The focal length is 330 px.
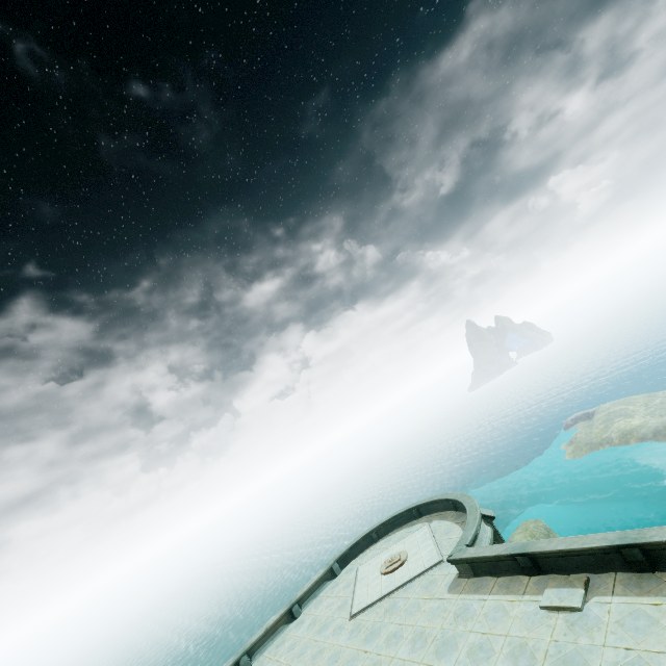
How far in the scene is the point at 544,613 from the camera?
423 inches

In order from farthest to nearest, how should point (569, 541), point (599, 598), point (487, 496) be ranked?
point (487, 496) → point (569, 541) → point (599, 598)

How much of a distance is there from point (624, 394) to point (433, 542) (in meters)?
83.2

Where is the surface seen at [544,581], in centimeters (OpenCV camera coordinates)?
(764, 895, 1201)

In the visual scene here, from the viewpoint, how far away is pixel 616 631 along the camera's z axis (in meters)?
8.94

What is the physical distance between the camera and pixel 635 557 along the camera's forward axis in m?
10.1

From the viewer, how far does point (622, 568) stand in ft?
34.5

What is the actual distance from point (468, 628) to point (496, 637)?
1339 mm

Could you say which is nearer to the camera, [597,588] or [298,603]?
[597,588]

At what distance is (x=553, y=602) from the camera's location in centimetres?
1080

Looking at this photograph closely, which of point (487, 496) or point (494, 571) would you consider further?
point (487, 496)

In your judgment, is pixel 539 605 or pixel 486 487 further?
pixel 486 487

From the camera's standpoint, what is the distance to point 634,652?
821cm

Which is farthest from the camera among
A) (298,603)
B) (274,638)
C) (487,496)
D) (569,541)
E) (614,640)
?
(487,496)

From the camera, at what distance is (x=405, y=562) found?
63.1 feet

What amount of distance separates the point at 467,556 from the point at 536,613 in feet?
12.4

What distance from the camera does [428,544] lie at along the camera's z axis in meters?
19.6

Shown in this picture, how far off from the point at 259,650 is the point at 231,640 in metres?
72.7

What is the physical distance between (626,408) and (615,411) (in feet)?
4.43

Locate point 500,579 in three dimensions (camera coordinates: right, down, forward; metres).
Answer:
(6.76, 9.95, 13.47)

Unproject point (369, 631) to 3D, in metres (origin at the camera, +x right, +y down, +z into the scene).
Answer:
(1.69, 13.67, 15.27)

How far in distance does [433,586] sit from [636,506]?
1186 inches

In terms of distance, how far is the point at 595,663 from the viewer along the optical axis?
8500 millimetres
